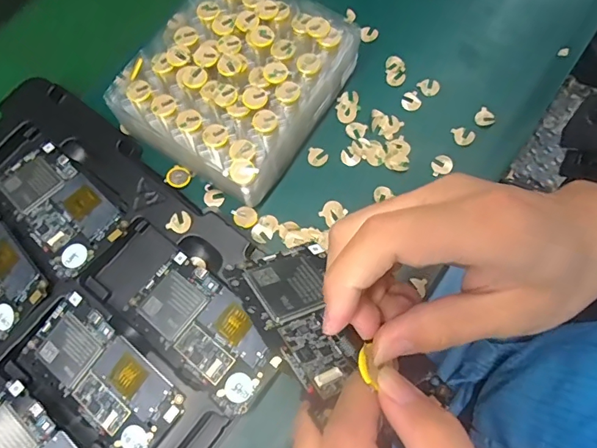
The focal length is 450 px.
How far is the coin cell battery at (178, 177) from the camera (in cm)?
39.7
